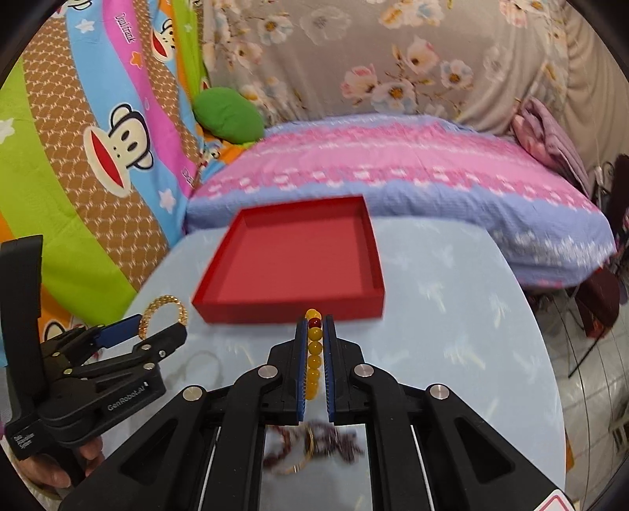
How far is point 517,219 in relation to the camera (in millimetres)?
386

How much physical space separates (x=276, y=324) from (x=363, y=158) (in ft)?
1.695

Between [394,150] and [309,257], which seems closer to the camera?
[309,257]

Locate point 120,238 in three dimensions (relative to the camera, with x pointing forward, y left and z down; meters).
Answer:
(0.367, 0.386, -0.052)

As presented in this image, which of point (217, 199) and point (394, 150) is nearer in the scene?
point (217, 199)

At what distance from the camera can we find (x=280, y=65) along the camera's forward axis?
0.848 metres

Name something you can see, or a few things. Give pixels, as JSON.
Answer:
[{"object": "yellow beaded bracelet", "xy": [313, 360]}]

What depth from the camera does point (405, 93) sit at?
2.891 ft

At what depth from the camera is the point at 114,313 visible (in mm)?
344

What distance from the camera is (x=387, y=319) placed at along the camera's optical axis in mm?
282

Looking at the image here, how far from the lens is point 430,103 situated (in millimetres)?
885

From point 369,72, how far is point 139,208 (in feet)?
3.481

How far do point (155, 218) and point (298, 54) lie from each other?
0.962 meters

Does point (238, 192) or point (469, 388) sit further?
point (238, 192)

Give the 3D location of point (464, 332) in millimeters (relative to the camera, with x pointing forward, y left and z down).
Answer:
(245, -177, 82)

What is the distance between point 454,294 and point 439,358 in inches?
3.95

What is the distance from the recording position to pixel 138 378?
0.093 metres

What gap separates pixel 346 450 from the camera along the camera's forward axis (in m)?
0.177
